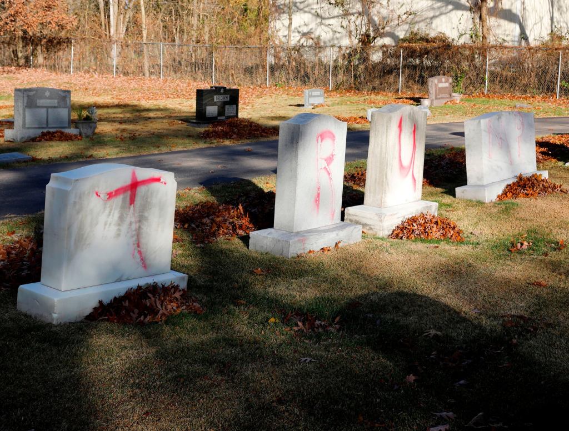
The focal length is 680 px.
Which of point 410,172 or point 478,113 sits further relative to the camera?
point 478,113

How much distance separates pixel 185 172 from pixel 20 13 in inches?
1426

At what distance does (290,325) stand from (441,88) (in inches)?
955

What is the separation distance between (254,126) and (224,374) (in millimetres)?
16329

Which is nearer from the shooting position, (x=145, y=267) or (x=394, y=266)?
(x=145, y=267)

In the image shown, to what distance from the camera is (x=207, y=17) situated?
4538 centimetres

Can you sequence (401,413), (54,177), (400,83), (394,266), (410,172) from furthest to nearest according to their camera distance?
(400,83) → (410,172) → (394,266) → (54,177) → (401,413)

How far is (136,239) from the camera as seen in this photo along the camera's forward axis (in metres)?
5.91

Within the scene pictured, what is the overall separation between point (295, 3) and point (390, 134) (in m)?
36.5

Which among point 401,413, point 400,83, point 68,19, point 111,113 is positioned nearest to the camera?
point 401,413

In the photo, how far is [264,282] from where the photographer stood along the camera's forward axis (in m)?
6.66

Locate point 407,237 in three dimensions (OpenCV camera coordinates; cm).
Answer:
(154, 28, 854)

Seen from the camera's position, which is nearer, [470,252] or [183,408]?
[183,408]

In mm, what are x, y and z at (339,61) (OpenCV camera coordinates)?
(2957, -8247, 36219)

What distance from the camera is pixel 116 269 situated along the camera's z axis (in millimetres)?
5797

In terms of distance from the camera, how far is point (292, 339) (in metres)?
5.28

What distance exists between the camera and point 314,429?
156 inches

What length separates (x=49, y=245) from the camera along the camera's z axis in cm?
549

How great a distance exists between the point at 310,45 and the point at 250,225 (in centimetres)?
2967

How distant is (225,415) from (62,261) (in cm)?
210

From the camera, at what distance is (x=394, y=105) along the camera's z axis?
28.8 ft

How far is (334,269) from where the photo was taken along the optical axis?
7129 millimetres

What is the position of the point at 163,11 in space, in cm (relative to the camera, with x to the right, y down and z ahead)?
(-902, -1525, 5056)
